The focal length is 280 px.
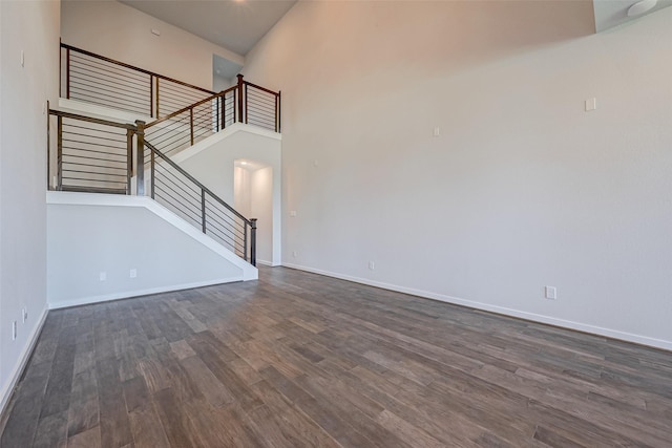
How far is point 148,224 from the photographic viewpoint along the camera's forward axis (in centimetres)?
394

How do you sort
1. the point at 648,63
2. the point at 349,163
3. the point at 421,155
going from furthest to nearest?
the point at 349,163
the point at 421,155
the point at 648,63

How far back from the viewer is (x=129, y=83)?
6.23 m

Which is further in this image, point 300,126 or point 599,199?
point 300,126

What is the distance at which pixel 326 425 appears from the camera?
1.49 m

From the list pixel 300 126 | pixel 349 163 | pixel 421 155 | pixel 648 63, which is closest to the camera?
pixel 648 63

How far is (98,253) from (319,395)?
359cm

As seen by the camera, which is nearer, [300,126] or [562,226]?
[562,226]

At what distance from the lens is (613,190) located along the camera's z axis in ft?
8.50

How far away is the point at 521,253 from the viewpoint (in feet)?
10.2

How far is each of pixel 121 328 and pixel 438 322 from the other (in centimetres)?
329

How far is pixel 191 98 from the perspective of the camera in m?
6.99

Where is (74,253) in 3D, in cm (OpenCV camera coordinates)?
(-326, 37, 345)

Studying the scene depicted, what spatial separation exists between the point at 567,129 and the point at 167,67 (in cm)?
818

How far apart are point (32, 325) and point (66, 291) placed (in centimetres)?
118

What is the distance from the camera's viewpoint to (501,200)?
10.6 ft

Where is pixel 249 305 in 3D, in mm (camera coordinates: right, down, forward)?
(-1105, 1045, 3535)

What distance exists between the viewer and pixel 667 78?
7.72 feet

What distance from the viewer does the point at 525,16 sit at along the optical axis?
3021 millimetres

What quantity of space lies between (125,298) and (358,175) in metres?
3.93

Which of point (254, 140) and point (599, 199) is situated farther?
point (254, 140)

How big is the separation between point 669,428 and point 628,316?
1.39 metres

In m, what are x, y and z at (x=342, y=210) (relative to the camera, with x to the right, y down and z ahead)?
(0.13, -0.25, 5.17)
